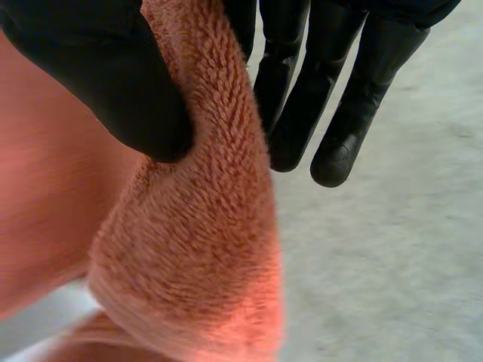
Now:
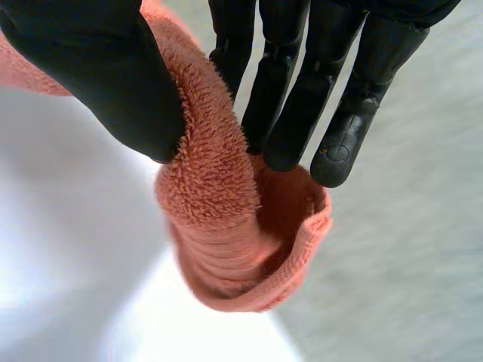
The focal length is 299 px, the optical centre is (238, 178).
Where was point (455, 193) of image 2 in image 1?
[443, 215]
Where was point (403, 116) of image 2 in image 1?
[379, 145]
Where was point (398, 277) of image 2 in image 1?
[404, 307]
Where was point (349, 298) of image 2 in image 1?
[359, 337]
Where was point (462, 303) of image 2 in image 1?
[472, 326]
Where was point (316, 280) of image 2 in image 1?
[323, 323]
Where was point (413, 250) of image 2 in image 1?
[413, 277]
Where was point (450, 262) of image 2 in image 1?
[451, 285]
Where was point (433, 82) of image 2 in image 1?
[401, 110]
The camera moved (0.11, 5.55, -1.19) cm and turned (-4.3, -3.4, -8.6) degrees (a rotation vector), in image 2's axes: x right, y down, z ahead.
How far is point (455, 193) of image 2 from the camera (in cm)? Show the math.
In image 1: (443, 215)
Lens distortion: small
Corrected for the turn = (443, 215) rotated by (4.3, 3.4, 8.6) degrees = (461, 226)
Shift in y = 226 − 193 = 33 px
Pixels from centre = 226 − 178 = 48 px
Depth = (focal length × move down − pixels from centre × move ahead) ÷ shift = (299 × 5.55 − 48 × (-1.19)) ÷ 33 = (1659.45 − (-57.12)) ÷ 33 = 1716.57 ÷ 33 = 52.0 cm
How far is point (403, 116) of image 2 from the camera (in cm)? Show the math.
In image 1: (379, 145)
Lens distortion: small
Corrected for the turn = (379, 145) rotated by (4.3, 3.4, 8.6) degrees = (408, 145)
Shift in y = 145 − 116 = 29 px
Pixels from centre = 145 − 178 = -33 px
Depth = (focal length × move down − pixels from centre × move ahead) ÷ shift = (299 × 5.55 − (-33) × (-1.19)) ÷ 29 = (1659.45 − 39.27) ÷ 29 = 1620.18 ÷ 29 = 55.9 cm
